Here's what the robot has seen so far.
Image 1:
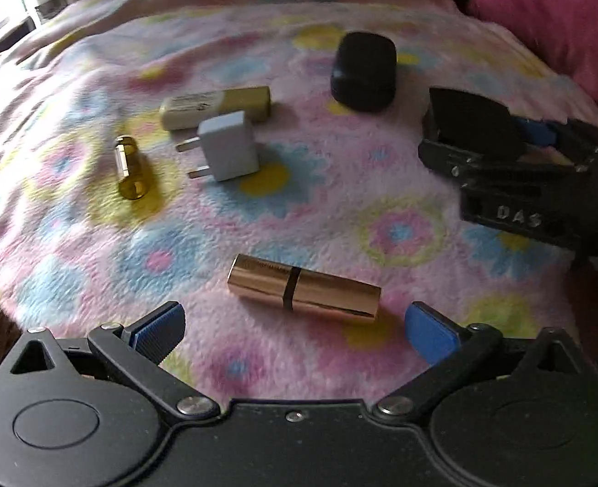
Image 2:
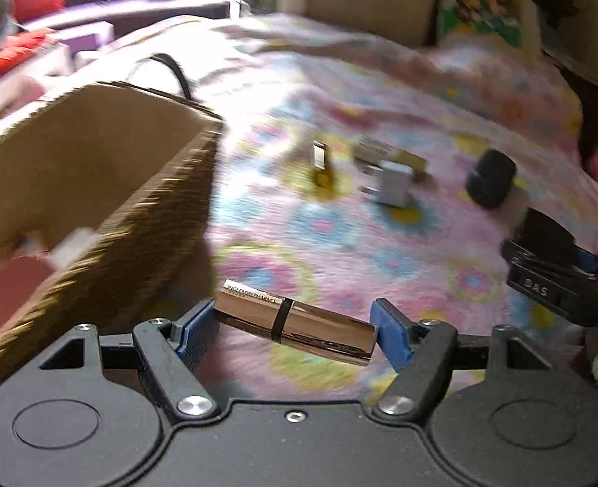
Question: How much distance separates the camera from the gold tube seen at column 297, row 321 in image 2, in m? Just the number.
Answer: 0.129

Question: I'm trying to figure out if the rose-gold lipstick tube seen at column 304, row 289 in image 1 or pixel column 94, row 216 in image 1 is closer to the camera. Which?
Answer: rose-gold lipstick tube seen at column 304, row 289 in image 1

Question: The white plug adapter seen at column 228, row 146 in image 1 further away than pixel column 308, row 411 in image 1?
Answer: yes

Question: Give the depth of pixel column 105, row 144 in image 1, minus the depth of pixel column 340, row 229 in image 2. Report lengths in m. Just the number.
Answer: -0.062

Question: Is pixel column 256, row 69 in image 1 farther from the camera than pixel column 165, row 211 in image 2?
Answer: yes

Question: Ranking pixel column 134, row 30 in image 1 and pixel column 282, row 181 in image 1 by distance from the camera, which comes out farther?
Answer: pixel column 134, row 30 in image 1

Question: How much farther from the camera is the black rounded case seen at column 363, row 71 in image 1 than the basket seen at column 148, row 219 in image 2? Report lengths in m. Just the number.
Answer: 0.050

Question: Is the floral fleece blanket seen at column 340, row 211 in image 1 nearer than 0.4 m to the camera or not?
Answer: yes

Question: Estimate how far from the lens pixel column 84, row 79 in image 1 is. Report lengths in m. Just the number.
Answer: 0.268

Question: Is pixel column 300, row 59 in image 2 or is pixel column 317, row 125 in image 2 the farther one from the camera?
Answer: pixel column 300, row 59 in image 2

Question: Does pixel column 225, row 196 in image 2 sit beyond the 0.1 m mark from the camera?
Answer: yes

